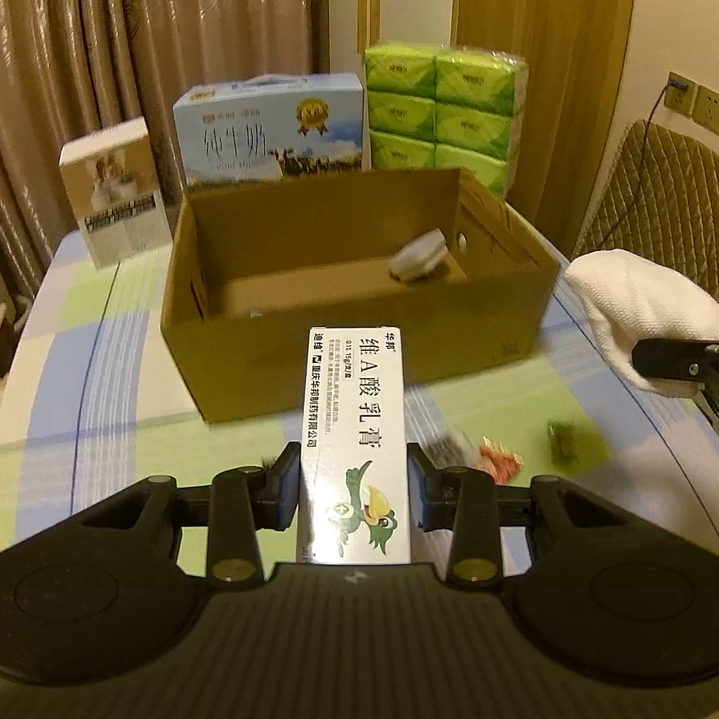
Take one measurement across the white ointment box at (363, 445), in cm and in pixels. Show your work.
Real size ≈ 3.7 cm
Endpoints: (301, 447), (406, 444)
Apparent size = √((406 - 301)² + (447 - 444)²) = 105 px
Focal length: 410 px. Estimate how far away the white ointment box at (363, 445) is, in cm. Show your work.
Distance = focal length × real size / apparent size = 410 × 3.7 / 105 = 14.4 cm
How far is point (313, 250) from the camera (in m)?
0.50
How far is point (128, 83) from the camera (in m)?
0.98
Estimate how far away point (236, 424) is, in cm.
36.9
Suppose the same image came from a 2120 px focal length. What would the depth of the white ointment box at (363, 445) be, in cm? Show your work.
Distance = focal length × real size / apparent size = 2120 × 3.7 / 105 = 74.7 cm
